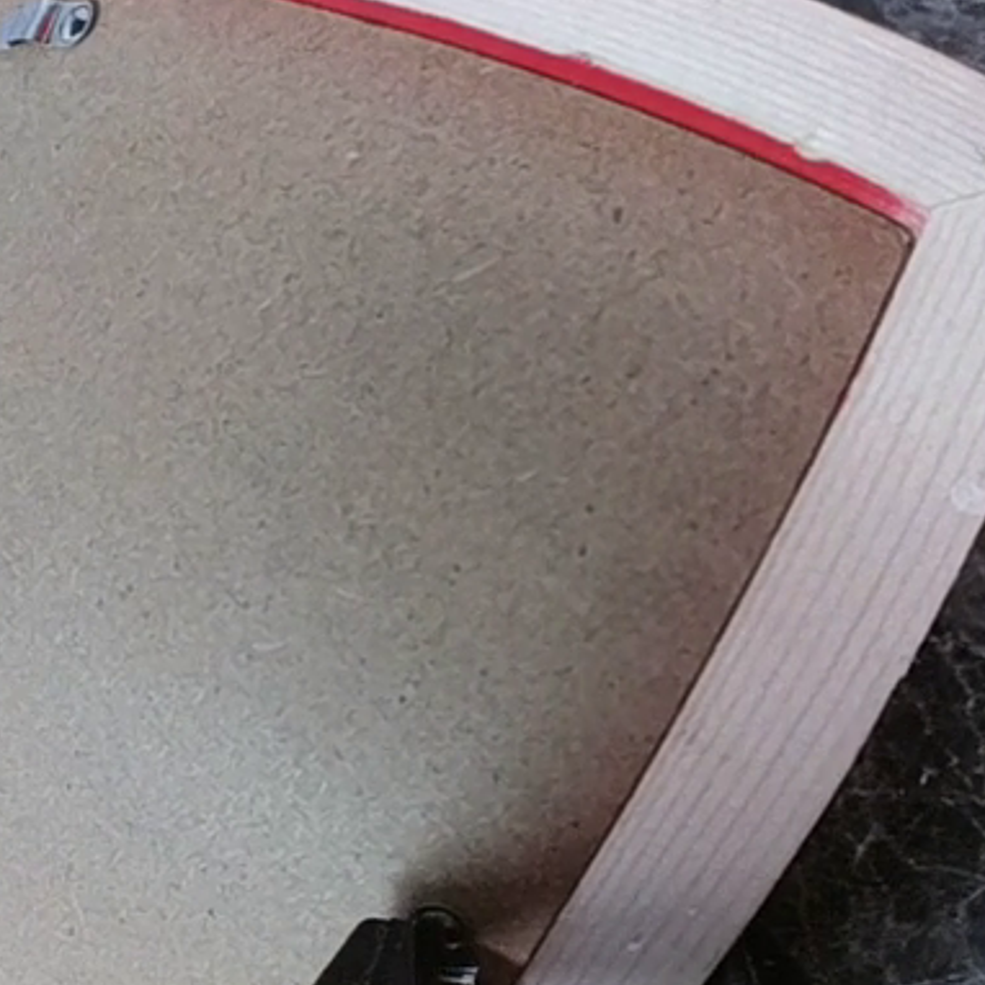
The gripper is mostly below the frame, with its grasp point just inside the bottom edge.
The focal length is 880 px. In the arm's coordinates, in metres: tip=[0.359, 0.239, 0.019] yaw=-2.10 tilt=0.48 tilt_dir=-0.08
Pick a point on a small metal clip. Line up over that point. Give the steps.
Small metal clip: at (55, 19)
Where the gripper would land: (560, 958)
Error right in the picture ~ -0.075 m
Error up in the picture ~ 0.126 m
Picture right, in the arm's axes = (cos(yaw), sin(yaw)) = (cos(-2.10), sin(-2.10)) = (-0.505, -0.863)
Picture up, in the arm's axes = (-sin(yaw), cos(yaw)) = (0.863, -0.505)
Move = error right * picture right + error up * picture up = -0.075 * (-0.505, -0.863) + 0.126 * (0.863, -0.505) = (0.147, 0.001) m
Goal = tip + move = (0.359, 0.239) + (0.147, 0.001) = (0.506, 0.240) m
Length of the move = sqrt(0.147**2 + 0.001**2) = 0.147 m
Already lined up (within 0.02 m)? 0.147 >= 0.02, so no
